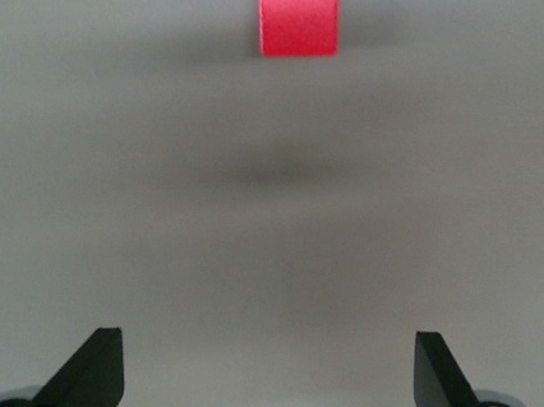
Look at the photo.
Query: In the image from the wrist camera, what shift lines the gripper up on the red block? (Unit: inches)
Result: right 0.3 / up 5.6
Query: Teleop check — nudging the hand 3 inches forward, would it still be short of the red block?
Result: Yes.
